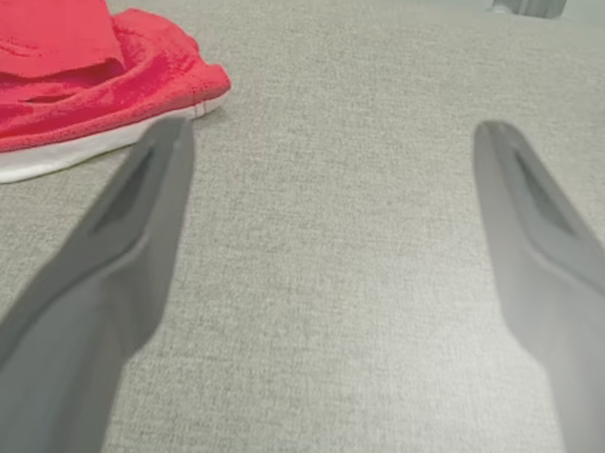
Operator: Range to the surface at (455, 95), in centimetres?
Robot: 34.1 cm
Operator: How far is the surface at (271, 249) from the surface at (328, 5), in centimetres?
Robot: 21.7 cm
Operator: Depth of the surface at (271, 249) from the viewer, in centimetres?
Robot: 25.6 cm
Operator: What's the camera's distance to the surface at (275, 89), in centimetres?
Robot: 32.9 cm
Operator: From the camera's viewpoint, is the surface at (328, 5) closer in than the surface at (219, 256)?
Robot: nope
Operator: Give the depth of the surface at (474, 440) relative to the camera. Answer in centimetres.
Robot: 21.5 cm
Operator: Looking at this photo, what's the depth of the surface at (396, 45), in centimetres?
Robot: 37.9 cm
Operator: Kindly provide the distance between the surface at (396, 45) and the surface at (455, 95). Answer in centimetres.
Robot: 5.7 cm
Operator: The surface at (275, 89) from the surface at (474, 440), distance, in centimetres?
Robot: 18.2 cm
